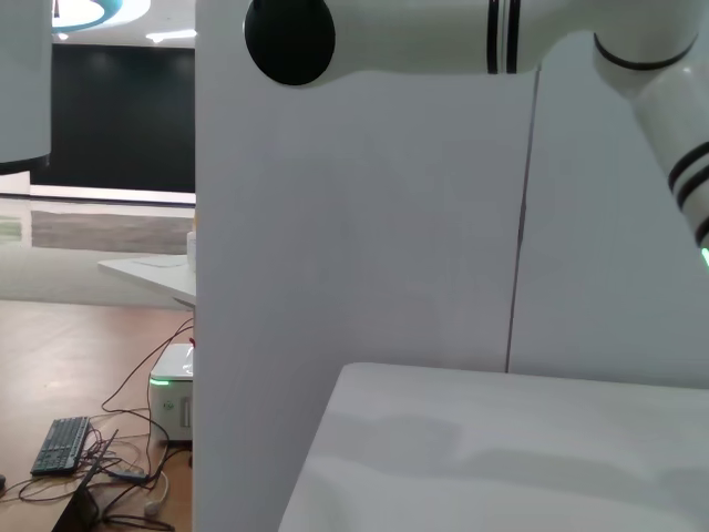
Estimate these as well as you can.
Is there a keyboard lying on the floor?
Yes, on the left.
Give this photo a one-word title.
Robotics
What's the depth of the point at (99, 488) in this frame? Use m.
approx. 2.16 meters
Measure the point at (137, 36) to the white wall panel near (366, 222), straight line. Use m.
approx. 3.30 meters
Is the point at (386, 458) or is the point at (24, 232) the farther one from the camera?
the point at (24, 232)
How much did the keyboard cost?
I can't tell the keyboard's price from this photo.
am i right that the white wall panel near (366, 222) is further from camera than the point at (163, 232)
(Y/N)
N
